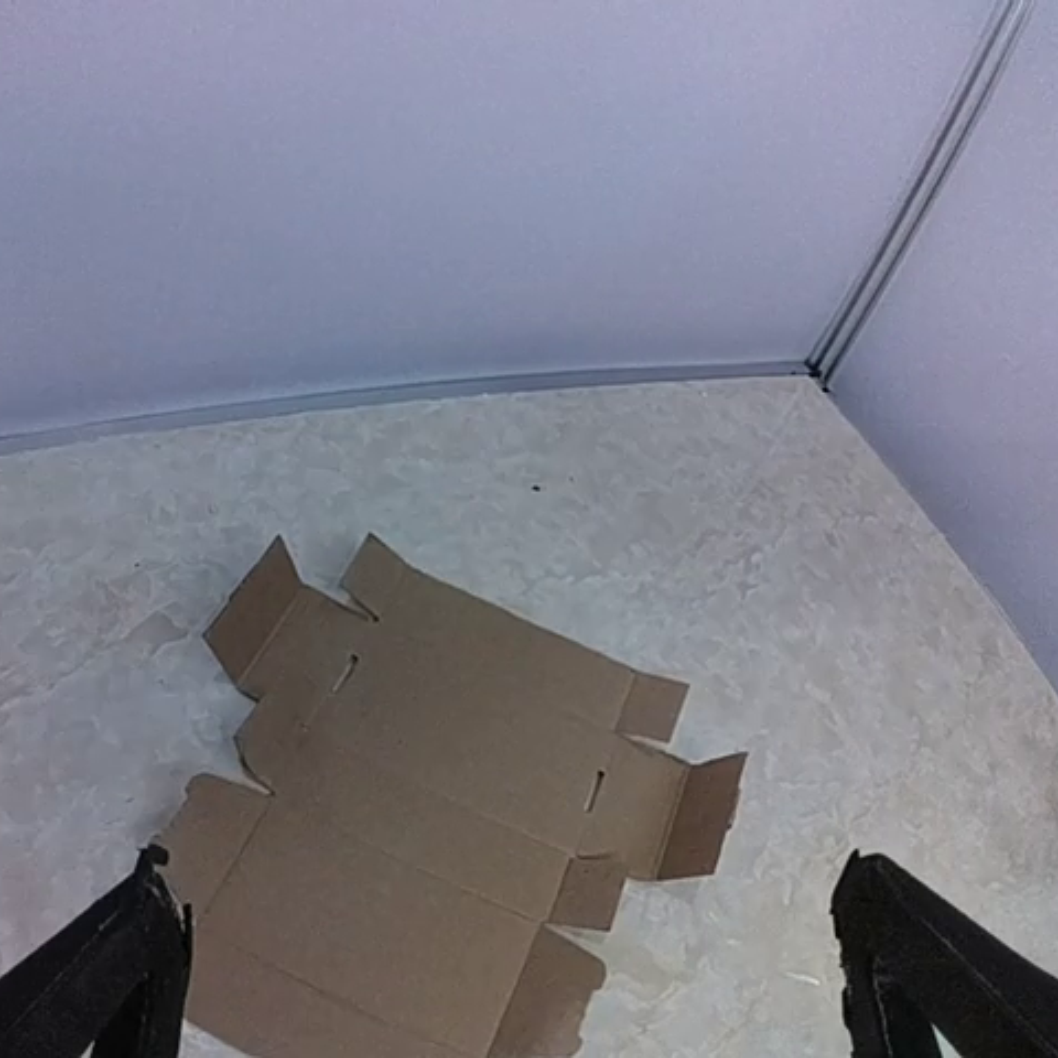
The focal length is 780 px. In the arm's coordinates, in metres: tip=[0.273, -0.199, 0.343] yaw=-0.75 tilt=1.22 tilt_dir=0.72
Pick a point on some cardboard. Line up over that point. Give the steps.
Cardboard: at (463, 799)
Where the gripper would land: below the picture
Offset right in the picture ≈ 0.064 m
Offset up in the picture ≈ 0.163 m
Picture right, in the arm's axes = (cos(yaw), sin(yaw)) = (cos(-0.75), sin(-0.75)) = (0.732, -0.682)
Picture up, in the arm's axes = (-sin(yaw), cos(yaw)) = (0.682, 0.732)
Move = offset right × picture right + offset up × picture up = 0.064 × (0.732, -0.682) + 0.163 × (0.682, 0.732) = (0.158, 0.076) m
Target = tip + move = (0.273, -0.199) + (0.158, 0.076) = (0.431, -0.123) m
Distance to move = √(0.158² + 0.076²) = 0.175 m
Lined up before the move (within 0.02 m)? 0.175 ≥ 0.02, so no
